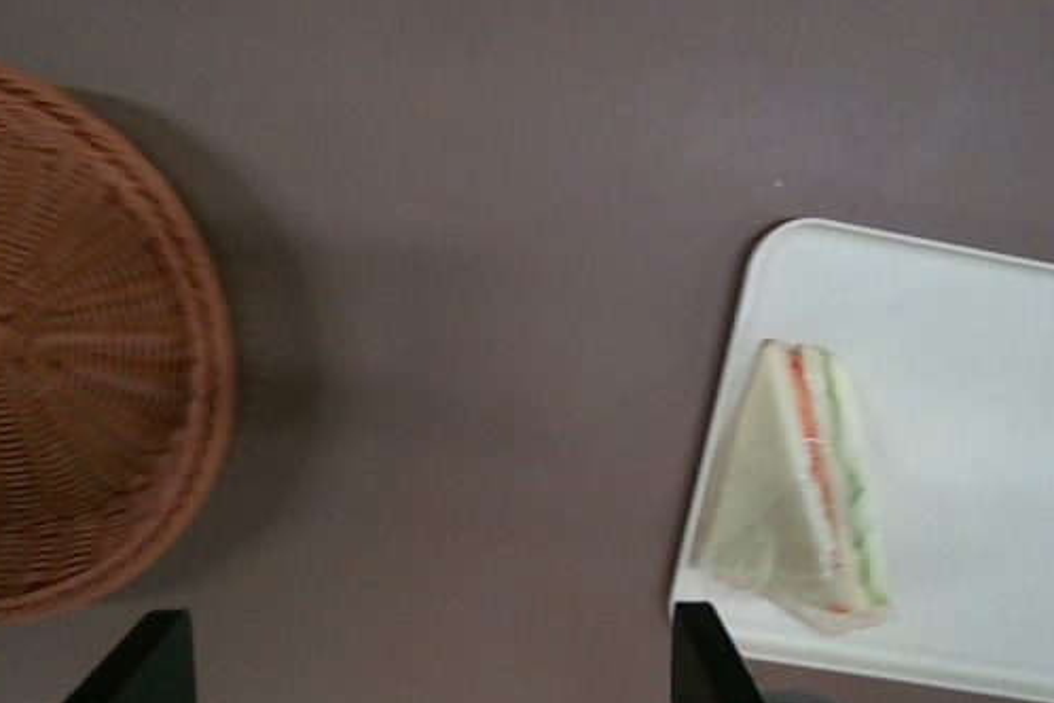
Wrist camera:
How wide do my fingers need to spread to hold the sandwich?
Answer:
0.095 meters
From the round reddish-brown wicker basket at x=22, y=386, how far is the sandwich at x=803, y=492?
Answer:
0.441 meters
